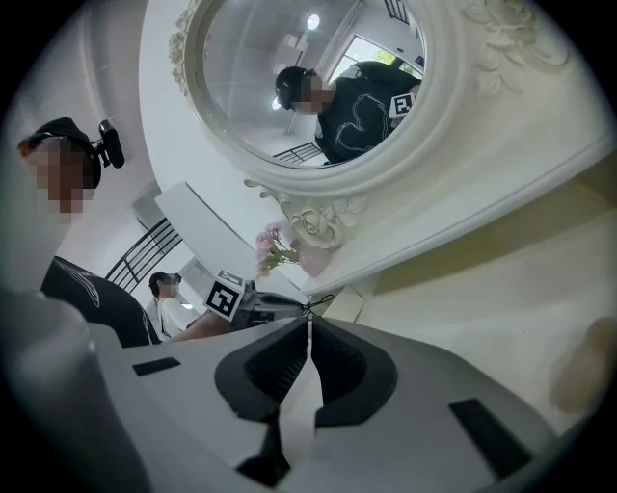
The camera depth at the spot at 408,192 is 195 millimeters.
As for the spot at 409,195 and the spot at 424,148, the farther away is the spot at 409,195.
The range from the camera to the spot at 218,317 is 239 millimeters.
